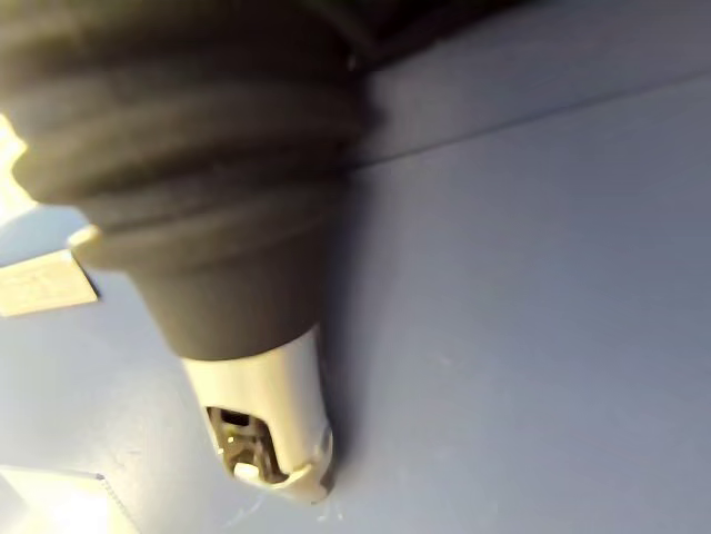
In this picture, how far from the camera is pixel x=453, y=107? A rough figure will do.
Maybe 8 cm.
Work out how far pixel x=666, y=455 is from the camera's viewpoint. A rough figure will do.
Roughly 9 cm from the viewpoint.
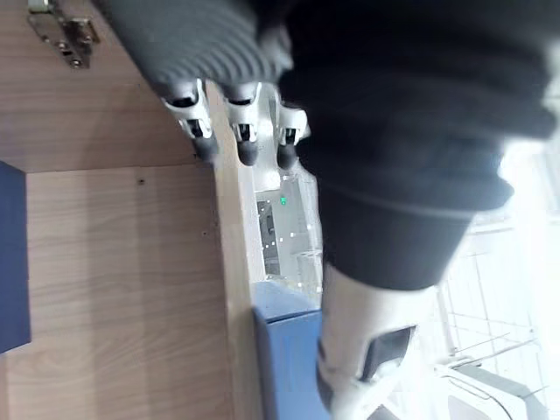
In this picture, how far from the camera is pixel x=504, y=86? A rough figure will do.
Maybe 4 cm.
Work out how far pixel x=9, y=298 is from the camera's viewpoint. A rough figure will do.
Roughly 30 cm from the viewpoint.
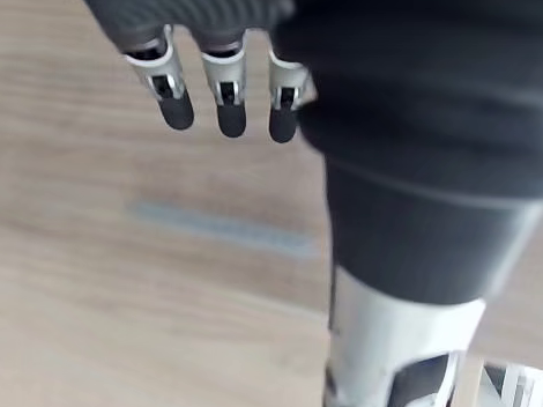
In this picture, how far from the camera is pixel x=339, y=280? A rough figure will do.
Maybe 8 cm.
Work out how far pixel x=388, y=272 is from the camera's viewpoint. A rough figure will do.
Roughly 7 cm from the viewpoint.
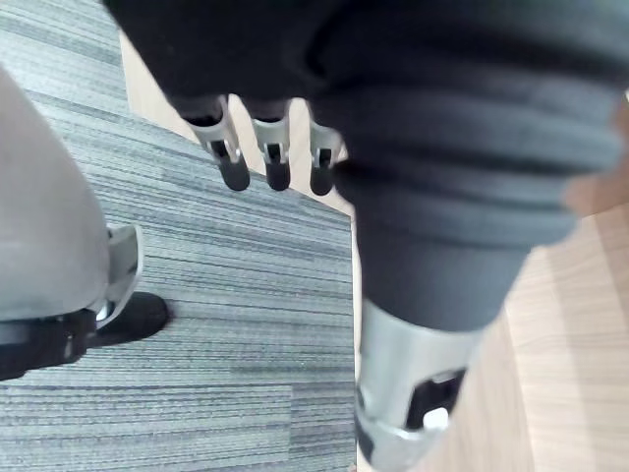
In this picture, how far from the camera is pixel x=219, y=159? A rough figure will do.
Maybe 14 cm.
Work out how far pixel x=472, y=379 is from the camera's viewpoint. A rough figure will do.
Roughly 50 cm from the viewpoint.
